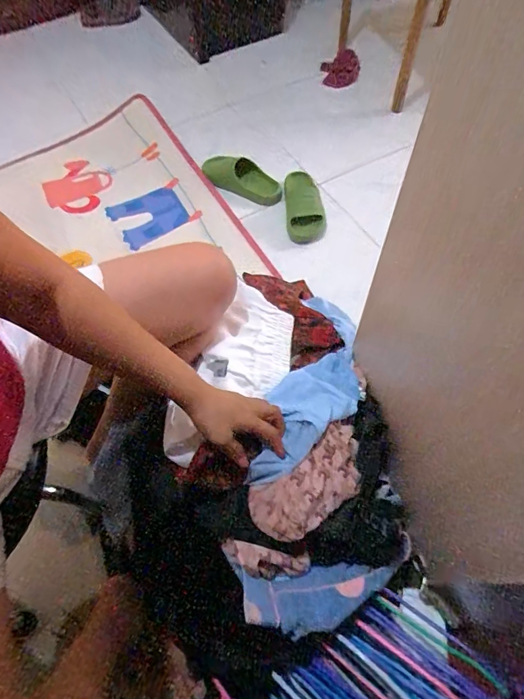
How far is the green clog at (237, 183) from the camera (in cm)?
116.9
